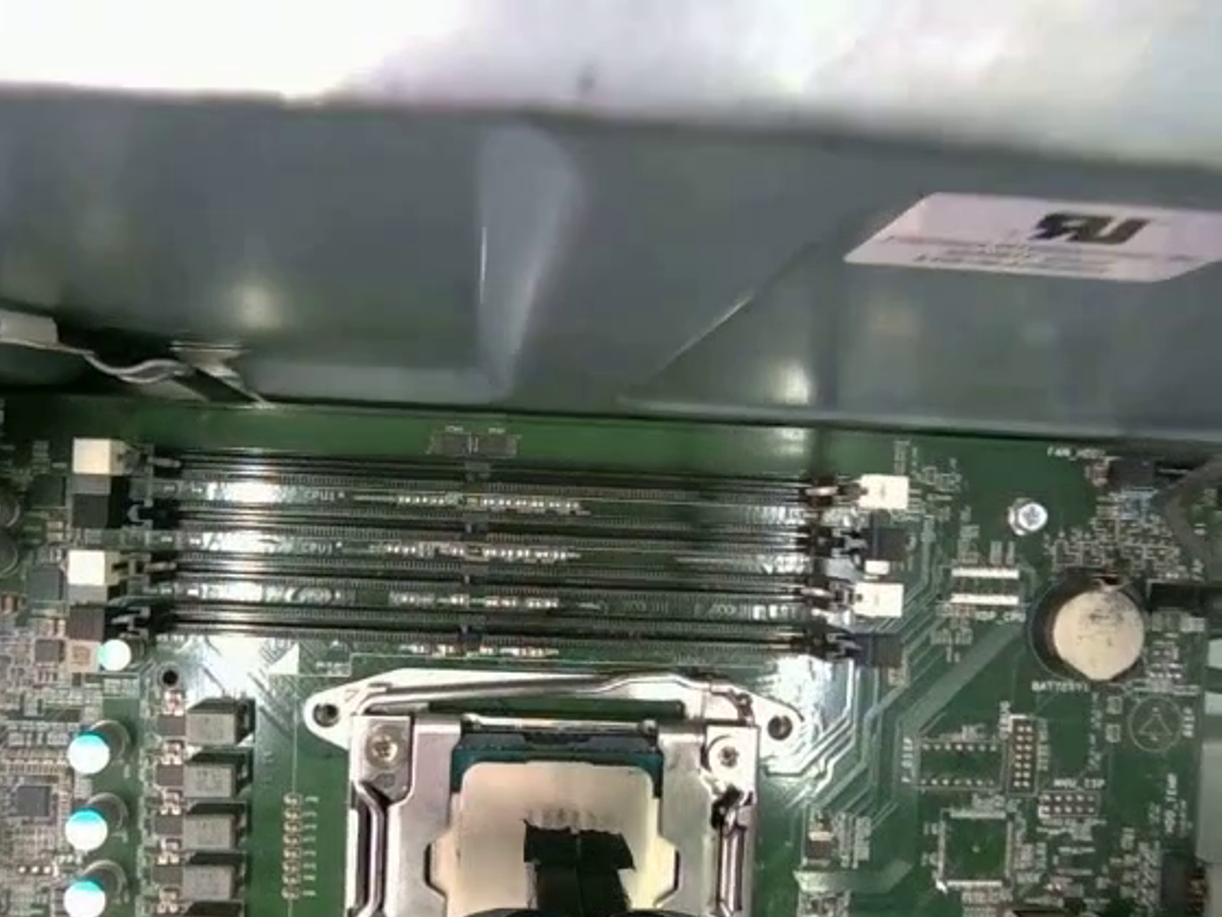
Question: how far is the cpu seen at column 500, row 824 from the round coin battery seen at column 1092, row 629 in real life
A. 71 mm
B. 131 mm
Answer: B. 131 mm

